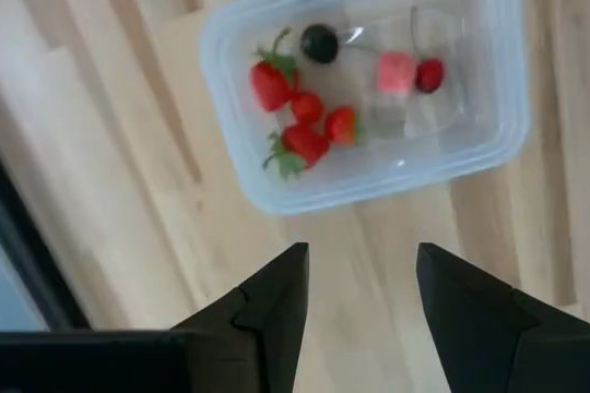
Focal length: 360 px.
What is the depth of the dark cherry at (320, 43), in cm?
22.7
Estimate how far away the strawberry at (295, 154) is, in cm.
26.3
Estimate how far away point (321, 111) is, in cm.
24.6
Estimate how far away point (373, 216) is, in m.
0.28
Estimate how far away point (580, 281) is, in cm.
29.2
